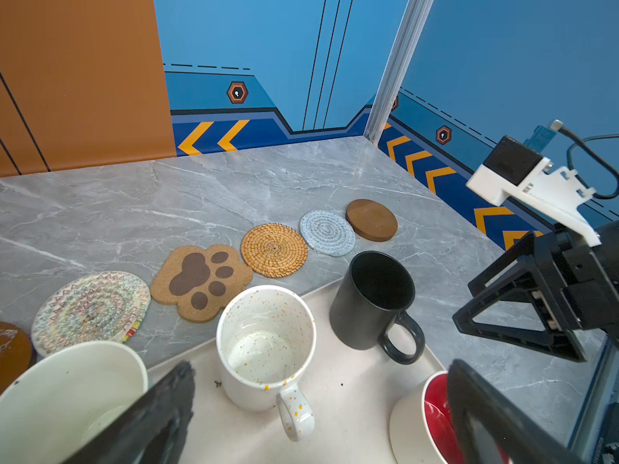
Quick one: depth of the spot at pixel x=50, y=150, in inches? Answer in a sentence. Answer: The spot at pixel x=50, y=150 appears at a camera distance of 18.1 inches.
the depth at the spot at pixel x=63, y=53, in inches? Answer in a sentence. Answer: From the viewpoint of this photo, the spot at pixel x=63, y=53 is 15.5 inches away.
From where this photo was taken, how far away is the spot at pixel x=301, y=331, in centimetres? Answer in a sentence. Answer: The z-distance from the camera to the spot at pixel x=301, y=331 is 27.7 centimetres.
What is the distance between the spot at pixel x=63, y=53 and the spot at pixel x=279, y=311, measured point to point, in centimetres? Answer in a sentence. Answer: The spot at pixel x=63, y=53 and the spot at pixel x=279, y=311 are 47.1 centimetres apart.
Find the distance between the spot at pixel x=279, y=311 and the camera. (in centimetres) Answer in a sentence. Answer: The depth of the spot at pixel x=279, y=311 is 29.5 centimetres.
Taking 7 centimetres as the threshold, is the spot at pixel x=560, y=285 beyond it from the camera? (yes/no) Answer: yes
